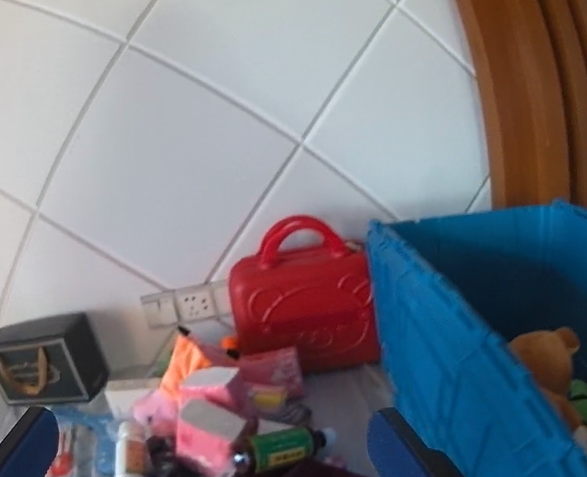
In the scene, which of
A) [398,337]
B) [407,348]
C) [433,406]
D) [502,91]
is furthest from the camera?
[502,91]

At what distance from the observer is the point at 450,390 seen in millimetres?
272

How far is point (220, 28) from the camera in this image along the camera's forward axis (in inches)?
26.80

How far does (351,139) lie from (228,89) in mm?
272

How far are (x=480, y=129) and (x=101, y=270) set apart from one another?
0.95 m

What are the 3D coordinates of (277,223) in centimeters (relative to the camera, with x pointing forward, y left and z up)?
(72.6, 3.1, 2.9)

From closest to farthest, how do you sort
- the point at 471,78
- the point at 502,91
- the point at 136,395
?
the point at 136,395 < the point at 502,91 < the point at 471,78

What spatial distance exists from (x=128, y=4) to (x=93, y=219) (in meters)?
0.48

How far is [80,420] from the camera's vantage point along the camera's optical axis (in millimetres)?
602

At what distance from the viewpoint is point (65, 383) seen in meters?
0.67

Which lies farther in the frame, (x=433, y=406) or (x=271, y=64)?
(x=271, y=64)

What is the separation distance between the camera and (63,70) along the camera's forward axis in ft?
2.09

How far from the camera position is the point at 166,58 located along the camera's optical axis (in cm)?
67.6

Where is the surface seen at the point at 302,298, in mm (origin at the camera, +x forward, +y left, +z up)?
(656, -16, -104)

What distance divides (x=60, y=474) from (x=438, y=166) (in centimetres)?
100.0

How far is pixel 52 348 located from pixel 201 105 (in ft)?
1.96

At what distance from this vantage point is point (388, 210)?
0.83 meters

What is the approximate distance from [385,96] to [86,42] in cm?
64.1

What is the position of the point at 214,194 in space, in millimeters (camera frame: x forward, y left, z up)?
(758, 159, 92)

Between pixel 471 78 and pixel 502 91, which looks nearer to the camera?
pixel 502 91

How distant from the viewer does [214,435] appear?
1.406 ft

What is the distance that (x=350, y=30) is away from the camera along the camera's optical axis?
0.72 m

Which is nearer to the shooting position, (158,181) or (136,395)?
(136,395)
